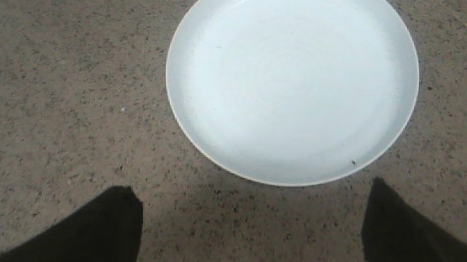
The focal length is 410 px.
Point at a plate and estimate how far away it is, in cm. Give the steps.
Pixel: (292, 63)
Endpoints: (166, 74), (418, 74)
Apparent span = 418 − 166 = 252 px
True span ≈ 18.3 cm
Distance from the camera = focal length × true span ÷ apparent span = 410 × 18.3 ÷ 252 = 29.8 cm
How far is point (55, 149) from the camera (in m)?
0.309
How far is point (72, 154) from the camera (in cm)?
30.7
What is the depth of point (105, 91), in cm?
32.5
